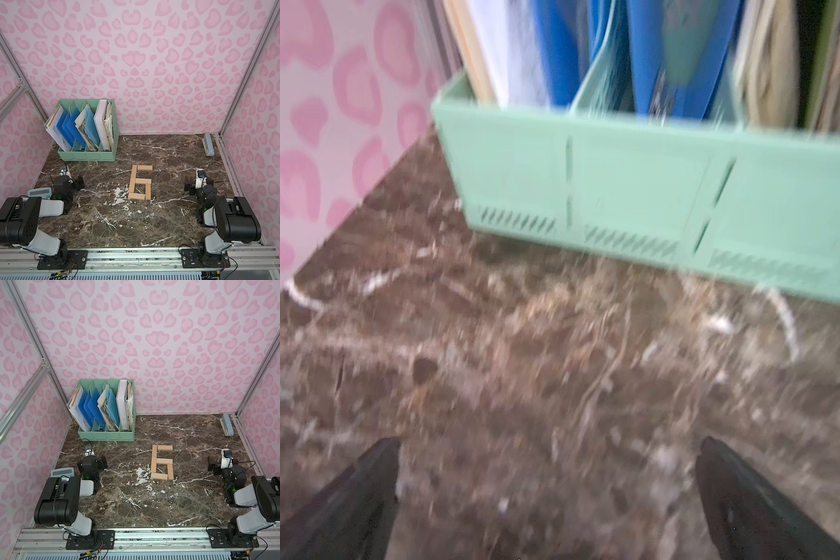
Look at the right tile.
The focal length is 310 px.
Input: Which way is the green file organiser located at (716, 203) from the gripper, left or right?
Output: right
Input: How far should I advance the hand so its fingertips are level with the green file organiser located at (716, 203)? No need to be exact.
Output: 4 inches
